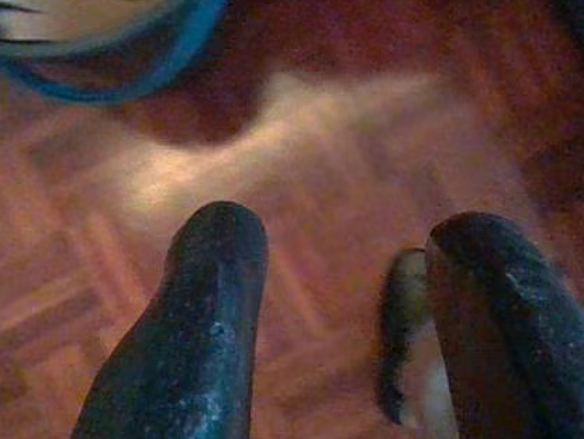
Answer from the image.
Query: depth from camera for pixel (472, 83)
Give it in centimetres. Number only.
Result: 60.6
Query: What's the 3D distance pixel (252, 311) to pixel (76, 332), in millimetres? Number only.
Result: 598
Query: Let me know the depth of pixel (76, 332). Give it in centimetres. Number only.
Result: 61.8
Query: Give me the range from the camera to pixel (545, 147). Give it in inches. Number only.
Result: 23.9
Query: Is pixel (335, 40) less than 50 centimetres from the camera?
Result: Nope
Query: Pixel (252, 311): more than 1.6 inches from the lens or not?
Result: Yep
